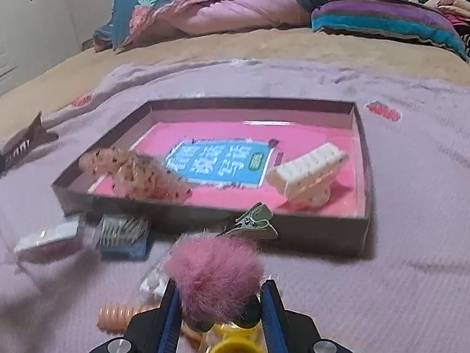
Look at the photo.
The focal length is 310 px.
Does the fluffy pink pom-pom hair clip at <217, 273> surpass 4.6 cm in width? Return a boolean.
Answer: False
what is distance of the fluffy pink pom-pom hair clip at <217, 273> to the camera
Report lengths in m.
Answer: Somewhere near 0.112 m.
